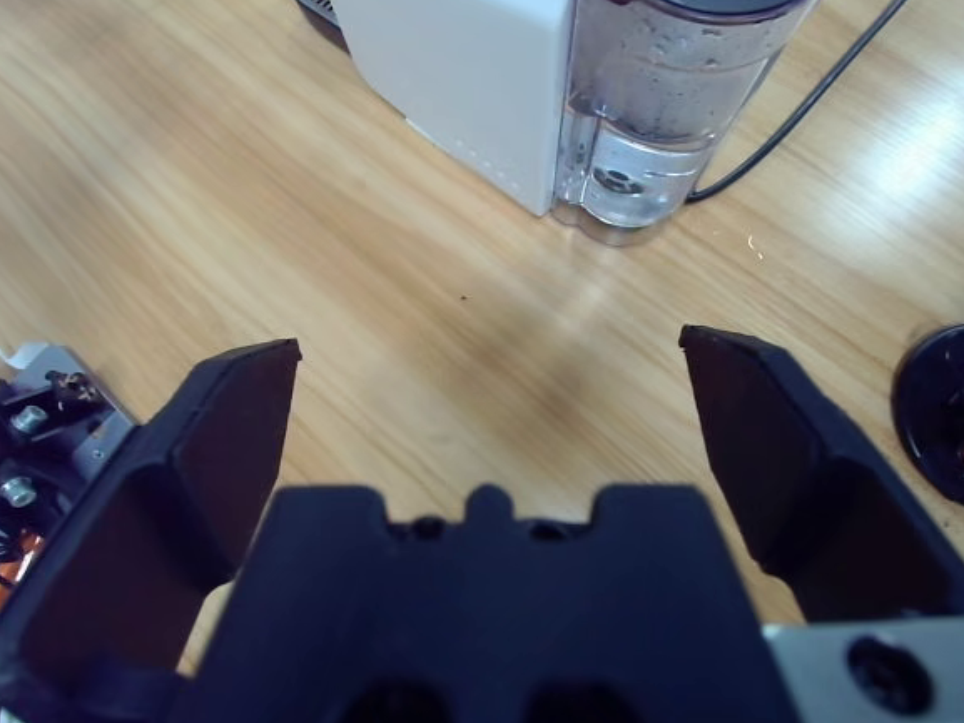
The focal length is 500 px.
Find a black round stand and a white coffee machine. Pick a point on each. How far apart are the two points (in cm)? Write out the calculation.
Black round stand: at (959, 416), depth ~ 27.2 cm
White coffee machine: at (455, 44), depth ~ 24.3 cm
Difference across the image ~ 33.6 cm
Depth difference = 27.2 - 24.3 = 2.9 cm
Total distance = sqrt(difference across the image**2 + depth difference**2) = sqrt(33.6**2 + 2.9**2) = 33.7 cm
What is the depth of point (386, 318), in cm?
32.0
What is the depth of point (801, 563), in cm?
8.2
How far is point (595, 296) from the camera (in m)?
0.316
